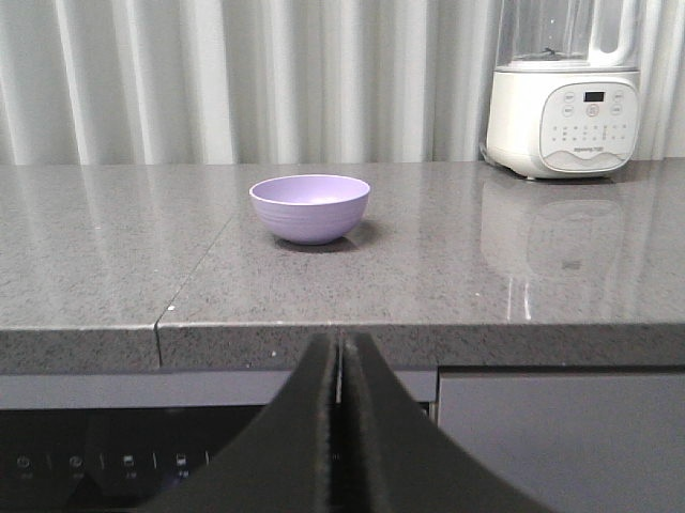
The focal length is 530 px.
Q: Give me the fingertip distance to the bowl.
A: I'd put it at 16 inches.
